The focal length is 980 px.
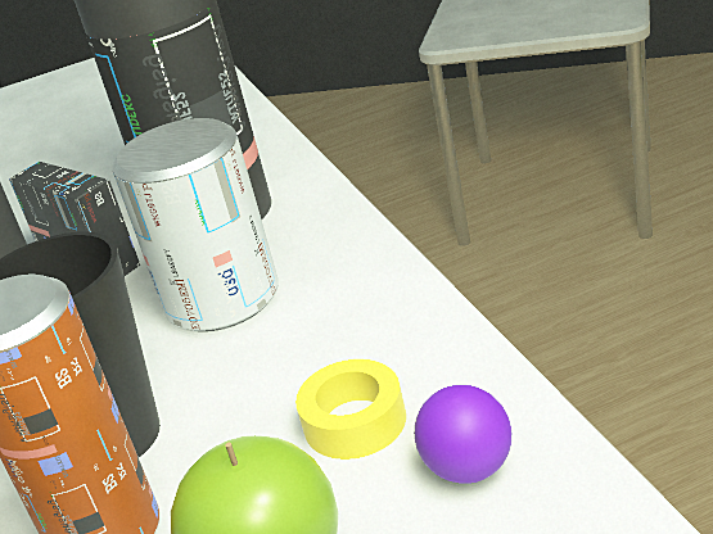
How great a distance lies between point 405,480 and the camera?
0.454 m

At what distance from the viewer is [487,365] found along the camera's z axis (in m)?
0.510

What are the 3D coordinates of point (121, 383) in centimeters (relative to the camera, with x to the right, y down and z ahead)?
(-11.5, 5.7, 47.5)

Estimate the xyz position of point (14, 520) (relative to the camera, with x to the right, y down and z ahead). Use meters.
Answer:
(-0.169, 0.125, 0.480)

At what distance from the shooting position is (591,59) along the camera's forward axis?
2.851 m

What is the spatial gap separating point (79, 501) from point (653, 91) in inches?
96.87

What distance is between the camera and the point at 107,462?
415mm

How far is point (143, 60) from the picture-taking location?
601 millimetres

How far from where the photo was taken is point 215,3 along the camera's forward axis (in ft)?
2.047

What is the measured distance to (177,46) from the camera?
0.602 m

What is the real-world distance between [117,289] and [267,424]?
0.107 metres

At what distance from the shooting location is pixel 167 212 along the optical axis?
0.536 metres

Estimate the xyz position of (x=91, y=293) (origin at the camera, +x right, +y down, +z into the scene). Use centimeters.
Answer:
(-12.1, 1.2, 44.3)

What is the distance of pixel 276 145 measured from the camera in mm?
790

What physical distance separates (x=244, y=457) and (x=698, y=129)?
2239mm

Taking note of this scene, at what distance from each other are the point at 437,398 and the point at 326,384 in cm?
8.0
